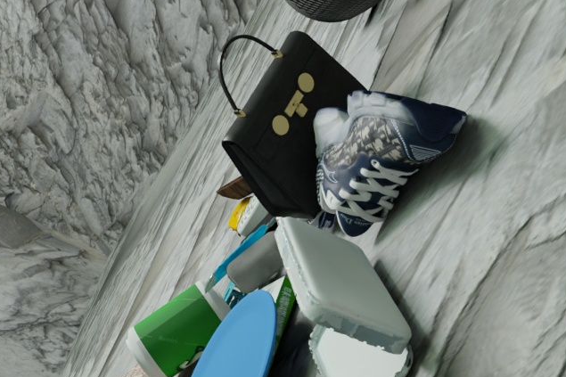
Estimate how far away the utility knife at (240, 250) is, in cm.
110.0
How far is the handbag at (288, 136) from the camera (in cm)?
92.7
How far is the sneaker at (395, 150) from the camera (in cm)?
80.3
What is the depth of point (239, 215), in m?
1.350
